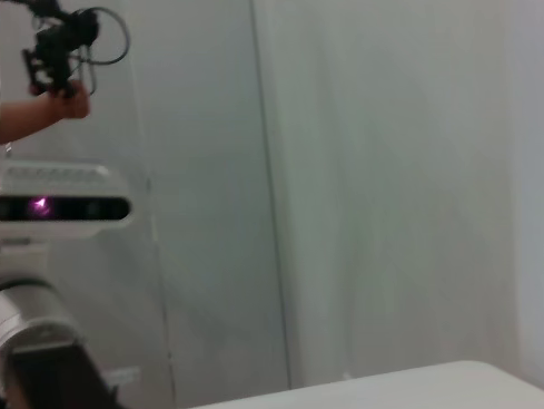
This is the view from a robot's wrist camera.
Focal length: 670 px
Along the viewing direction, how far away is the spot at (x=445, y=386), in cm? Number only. 74.4
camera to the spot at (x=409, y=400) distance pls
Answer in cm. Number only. 70.9
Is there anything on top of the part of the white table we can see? Nothing clearly visible
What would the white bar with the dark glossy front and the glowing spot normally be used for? It looks like a camera or depth sensor, normally used to let a robot see its surroundings.
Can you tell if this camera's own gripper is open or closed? No, its fingers can't be clearly made out in this view.
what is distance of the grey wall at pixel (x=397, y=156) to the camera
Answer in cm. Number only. 109.8
